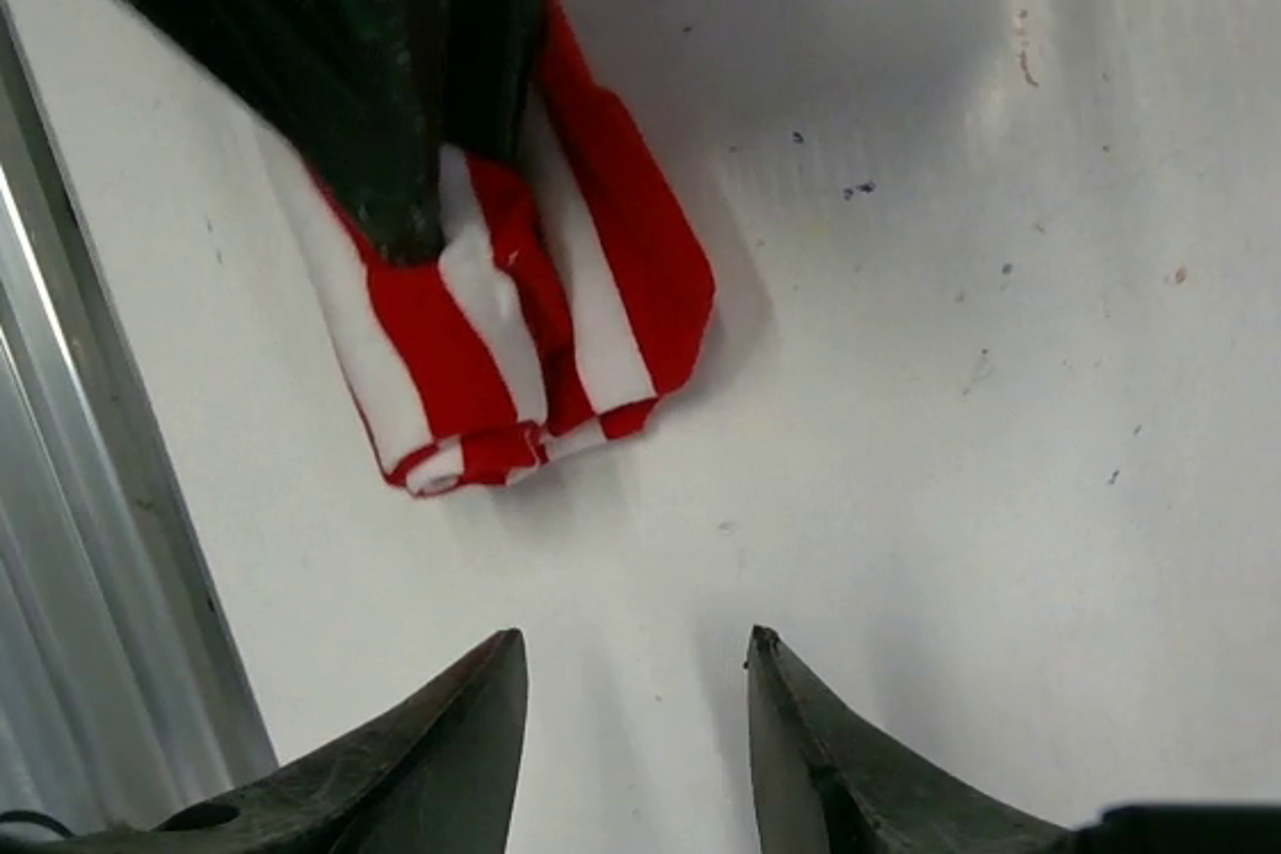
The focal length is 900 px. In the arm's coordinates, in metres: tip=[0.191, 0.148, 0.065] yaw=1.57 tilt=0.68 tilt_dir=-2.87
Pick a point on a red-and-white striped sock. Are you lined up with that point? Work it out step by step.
Red-and-white striped sock: at (512, 355)
Going straight down, the gripper lands at: (699, 570)
Gap right in the image ≈ -0.031 m
Gap up in the image ≈ 0.049 m
Image right, in the arm's axes = (cos(yaw), sin(yaw)) = (cos(1.57), sin(1.57)) = (0.001, 1.000)
Image up, in the arm's axes = (-sin(yaw), cos(yaw)) = (-1.000, 0.001)
Move = gap right × image right + gap up × image up = -0.031 × (0.001, 1.000) + 0.049 × (-1.000, 0.001) = (-0.049, -0.031) m
Target = tip + move = (0.191, 0.148) + (-0.049, -0.031) = (0.142, 0.117) m
Length of the move = √((-0.049)² + (-0.031)²) = 0.058 m
Lined up (within 0.02 m)? 0.058 ≥ 0.02, so no
